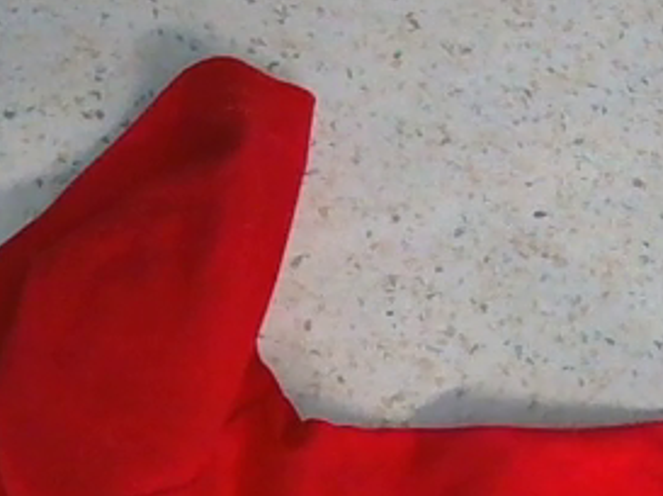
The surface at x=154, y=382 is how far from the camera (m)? Close to 0.216 m.
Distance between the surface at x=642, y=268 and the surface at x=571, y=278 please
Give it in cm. Approximately 2.6 cm.
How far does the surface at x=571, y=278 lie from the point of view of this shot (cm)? About 29.8 cm from the camera.
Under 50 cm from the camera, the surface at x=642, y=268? yes
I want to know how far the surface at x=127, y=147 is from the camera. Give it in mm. That's 253 mm.
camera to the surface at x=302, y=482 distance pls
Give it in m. Roughly 0.245 m.
